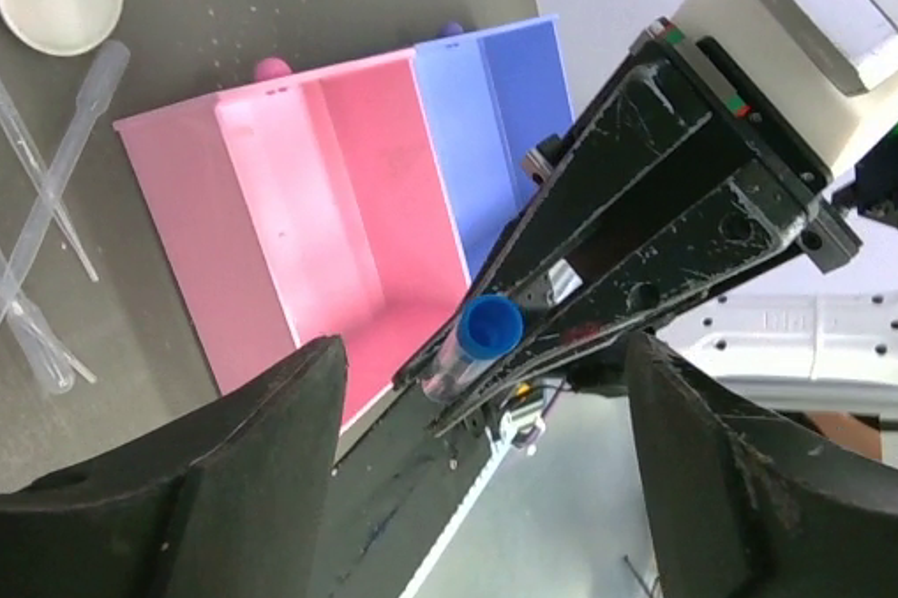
(1) Forward gap along the gripper's axis between gripper tips and the pink bin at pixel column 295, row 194 (millimeters)?
Solution: 212 mm
(2) Sideways, where's the blue-capped tube compared to the fingertips (millimeters)?
Solution: right 1 mm
(3) In which lateral direction, left or right, does the pink bin sit relative to the gripper?
Solution: left
(4) What distance is the blue-capped tube from the camera at (millimeters)?
Solution: 149 mm
